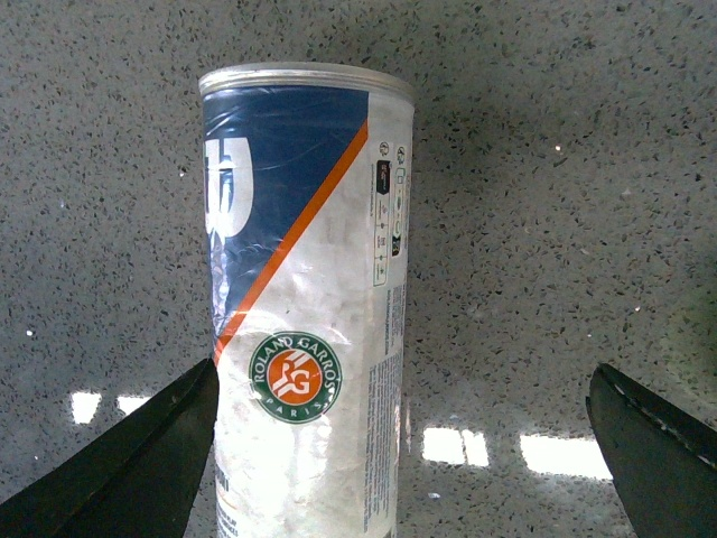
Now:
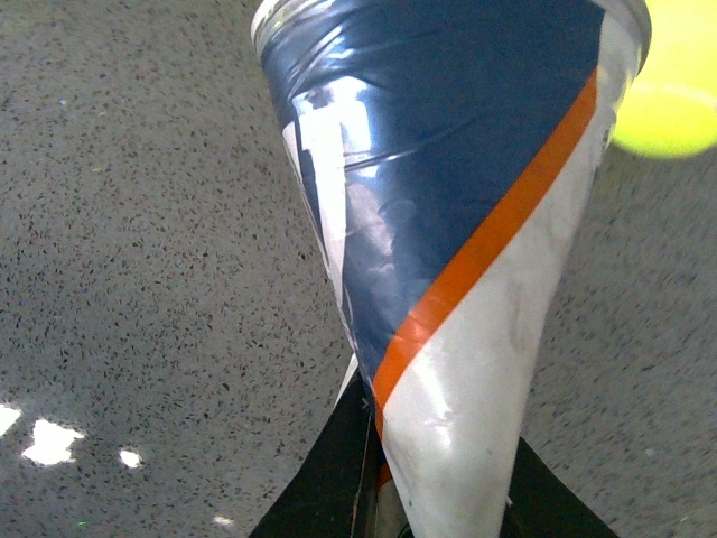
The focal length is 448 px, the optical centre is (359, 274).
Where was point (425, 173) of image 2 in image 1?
moved
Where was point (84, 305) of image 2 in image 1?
[29, 280]
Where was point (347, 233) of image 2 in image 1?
moved
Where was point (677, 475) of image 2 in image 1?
[618, 266]
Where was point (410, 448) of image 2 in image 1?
moved
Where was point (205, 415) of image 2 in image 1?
[158, 343]
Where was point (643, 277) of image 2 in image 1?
[529, 61]
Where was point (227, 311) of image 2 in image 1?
[140, 244]
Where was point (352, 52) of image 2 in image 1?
moved
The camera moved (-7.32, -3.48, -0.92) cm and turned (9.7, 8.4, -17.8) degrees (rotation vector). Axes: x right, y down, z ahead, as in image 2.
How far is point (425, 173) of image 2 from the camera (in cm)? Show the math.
Same point in image 1: it moved, so can't triangulate
Estimated depth ≈ 6.5 cm
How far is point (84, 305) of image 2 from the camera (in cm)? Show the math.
Same point in image 1: (29, 280)
Lens distortion: small
Without the rotation = (29, 280) rotated by (-9.7, -8.4, 17.8) degrees = (-79, 235)
Disparity in x = -79 - 84 = -163 px
Pixels from centre = -79 - 359 = -438 px
Depth = (focal length · move right - pixels from centre · move ahead) / disparity = (448 · (-7.32) - (-438) · (-0.92)) / (-163) = (-3279.36 - 402.96) / (-163) = -3682.32 / (-163) = 22.6 cm
